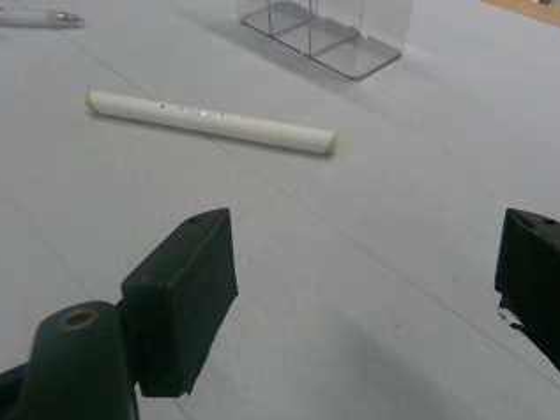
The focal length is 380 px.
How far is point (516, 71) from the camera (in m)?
0.28
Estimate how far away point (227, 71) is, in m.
0.26
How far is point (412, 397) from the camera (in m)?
0.13
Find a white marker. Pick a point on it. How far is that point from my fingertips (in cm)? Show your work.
Where the fingertips would meet: pixel (361, 240), depth ≈ 11.2 cm
White marker: pixel (262, 131), depth ≈ 20.7 cm
Forward = object depth - fingertip depth = 20.7 - 11.2 = 9.5 cm
Right of the fingertips ≈ -4.6 cm
Down from the fingertips ≈ -5.2 cm
Distance = sqrt(forward^2 + right^2 + down^2) = sqrt(9.5^2 + (-4.6)^2 + (-5.2)^2) = 11.8 cm
